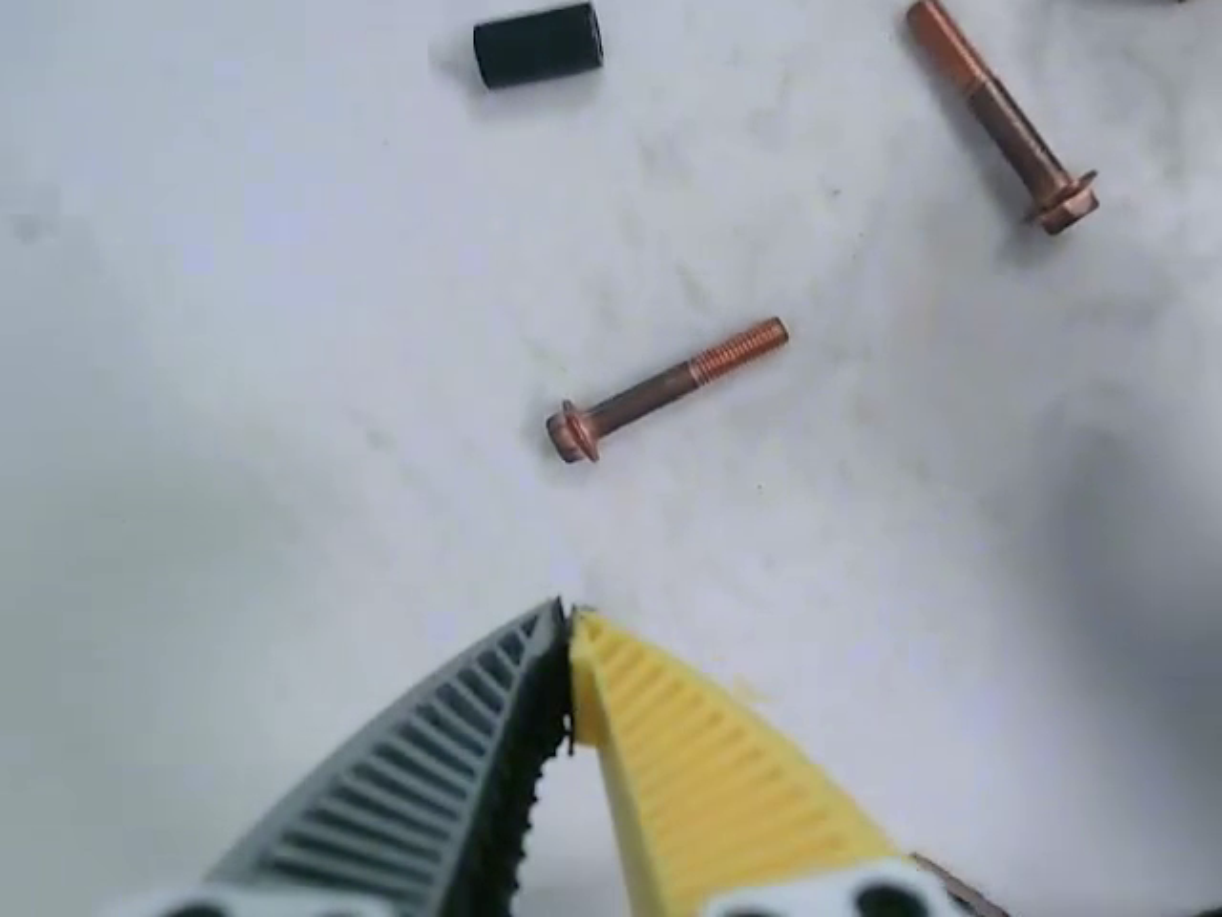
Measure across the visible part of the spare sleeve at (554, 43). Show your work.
Actual span ≈ 3.4 cm
Edges: (475, 59), (600, 34)
Span in pixels = √((600 - 475)² + (59 - 34)²) = 127 px
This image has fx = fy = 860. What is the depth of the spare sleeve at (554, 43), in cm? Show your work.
Distance from the camera = focal length · actual span / span in pixels = 860 · 3.4 / 127 = 23.0 cm
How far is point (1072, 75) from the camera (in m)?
0.227
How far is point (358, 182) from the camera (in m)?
0.251
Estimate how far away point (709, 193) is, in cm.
24.1
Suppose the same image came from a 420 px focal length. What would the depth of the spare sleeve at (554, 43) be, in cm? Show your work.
Distance from the camera = focal length · actual span / span in pixels = 420 · 3.4 / 127 = 11.2 cm
